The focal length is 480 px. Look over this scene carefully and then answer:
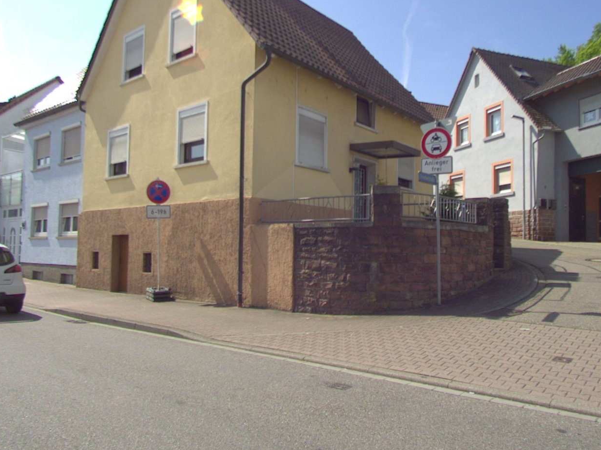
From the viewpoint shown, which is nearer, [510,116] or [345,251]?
[345,251]

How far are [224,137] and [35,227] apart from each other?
1161 cm

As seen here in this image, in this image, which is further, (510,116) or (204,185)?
(510,116)

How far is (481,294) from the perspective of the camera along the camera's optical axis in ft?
30.8

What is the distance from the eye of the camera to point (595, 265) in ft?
40.1

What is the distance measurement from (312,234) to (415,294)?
2253 millimetres

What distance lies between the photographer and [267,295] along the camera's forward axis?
10.1 m

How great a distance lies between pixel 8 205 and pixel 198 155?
43.0 ft

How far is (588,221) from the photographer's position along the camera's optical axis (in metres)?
20.3

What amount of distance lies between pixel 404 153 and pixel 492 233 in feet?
19.1

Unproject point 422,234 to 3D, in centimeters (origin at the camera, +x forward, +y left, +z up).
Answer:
(876, -223, -17)

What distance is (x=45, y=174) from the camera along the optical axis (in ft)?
61.2

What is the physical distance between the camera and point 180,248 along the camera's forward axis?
40.0 feet

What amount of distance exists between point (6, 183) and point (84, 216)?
796 cm

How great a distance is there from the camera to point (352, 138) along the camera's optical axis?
13.5 meters

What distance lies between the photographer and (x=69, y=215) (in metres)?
17.3

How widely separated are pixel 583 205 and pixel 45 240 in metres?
21.6

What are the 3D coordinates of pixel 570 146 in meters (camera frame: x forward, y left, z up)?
(19.67, -11.23, 3.18)

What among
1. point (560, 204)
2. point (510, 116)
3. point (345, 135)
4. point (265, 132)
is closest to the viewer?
point (265, 132)

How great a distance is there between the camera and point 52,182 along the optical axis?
18212 mm

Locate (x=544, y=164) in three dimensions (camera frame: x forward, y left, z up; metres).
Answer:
(20.07, -10.37, 2.49)

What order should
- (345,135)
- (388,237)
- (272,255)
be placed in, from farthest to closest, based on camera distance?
1. (345,135)
2. (272,255)
3. (388,237)

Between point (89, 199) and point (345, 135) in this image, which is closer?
point (345, 135)
